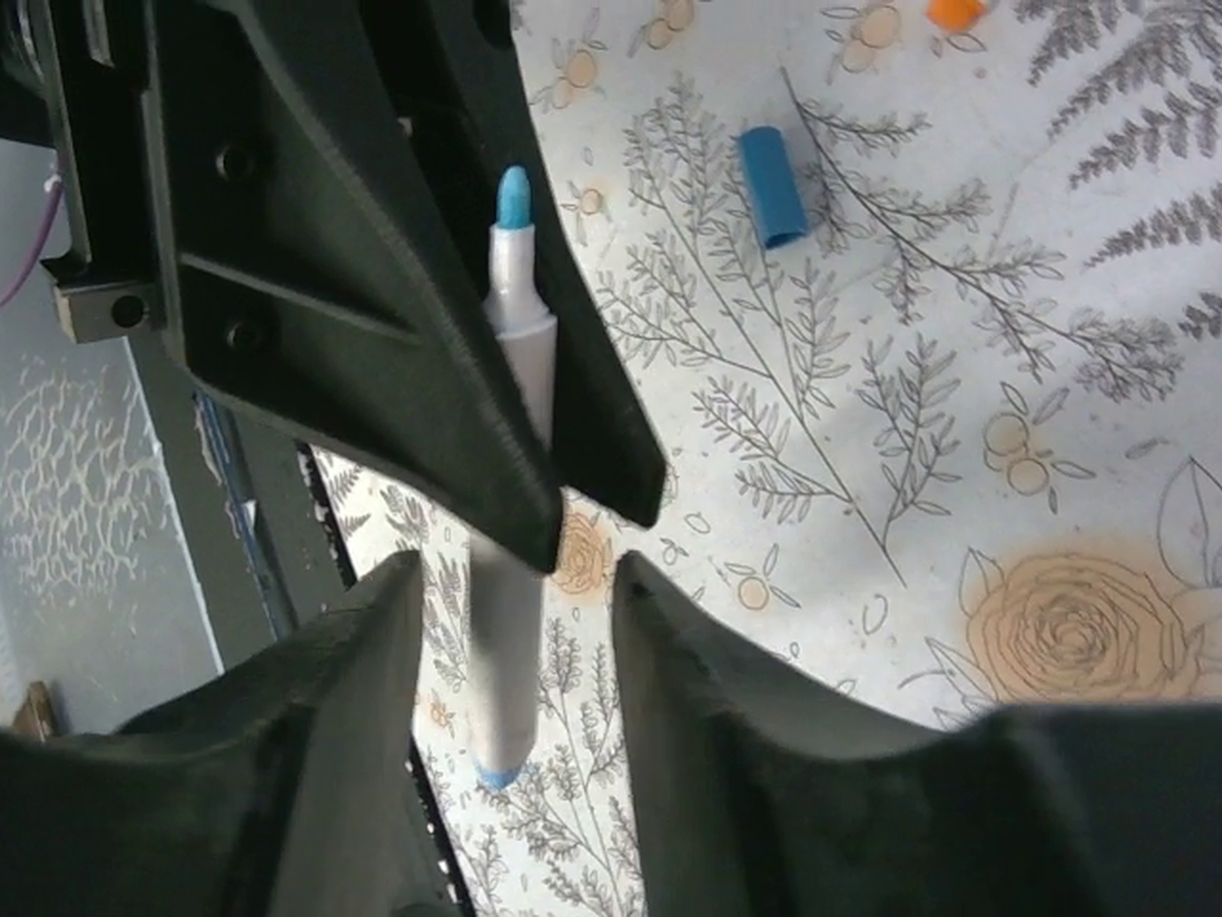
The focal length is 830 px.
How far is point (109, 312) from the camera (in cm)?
14.3
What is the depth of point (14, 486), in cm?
65.1
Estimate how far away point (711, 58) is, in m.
0.234
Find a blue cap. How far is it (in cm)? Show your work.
Position in the image: (766, 170)
Opposite edges: (758, 129), (786, 240)
Size in pixels = sqrt((786 - 758)**2 + (240 - 129)**2) = 114 px
Physical size ~ 3.2 cm
Depth = focal length * physical size / size in pixels = 830 * 3.2 / 114 = 23.3 cm
